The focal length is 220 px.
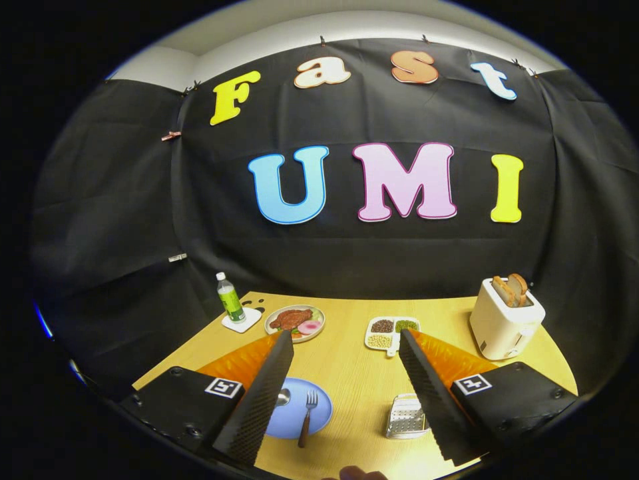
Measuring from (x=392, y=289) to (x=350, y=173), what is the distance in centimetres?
53.8

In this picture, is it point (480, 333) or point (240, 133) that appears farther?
point (240, 133)

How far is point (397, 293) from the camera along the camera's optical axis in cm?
82.3

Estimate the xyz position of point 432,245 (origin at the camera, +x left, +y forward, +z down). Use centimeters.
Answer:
(-41.7, 72.9, 1.8)

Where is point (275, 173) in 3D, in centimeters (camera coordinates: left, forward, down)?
(17.6, 81.3, -29.7)

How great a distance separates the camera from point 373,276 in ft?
2.722

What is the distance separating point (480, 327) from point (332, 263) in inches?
23.58

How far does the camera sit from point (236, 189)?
2.889ft

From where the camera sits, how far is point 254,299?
90.6 cm

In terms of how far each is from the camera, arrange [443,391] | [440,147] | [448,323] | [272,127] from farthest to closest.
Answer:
[272,127] > [440,147] > [448,323] > [443,391]

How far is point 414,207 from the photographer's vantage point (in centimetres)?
71.3

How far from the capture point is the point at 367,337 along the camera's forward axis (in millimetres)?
536

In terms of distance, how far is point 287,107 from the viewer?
0.717 m

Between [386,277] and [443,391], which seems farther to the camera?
[386,277]

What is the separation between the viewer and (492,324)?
1.105ft

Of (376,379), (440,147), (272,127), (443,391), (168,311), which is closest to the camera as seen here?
(443,391)

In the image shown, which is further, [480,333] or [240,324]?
[240,324]

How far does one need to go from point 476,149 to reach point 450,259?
50.0 cm

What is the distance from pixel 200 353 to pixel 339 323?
1.555 ft

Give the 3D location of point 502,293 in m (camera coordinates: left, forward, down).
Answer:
(-0.424, 0.362, 0.140)

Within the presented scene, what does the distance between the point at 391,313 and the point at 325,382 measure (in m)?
0.373

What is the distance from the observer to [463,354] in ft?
0.273

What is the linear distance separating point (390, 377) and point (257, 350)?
1.427 ft
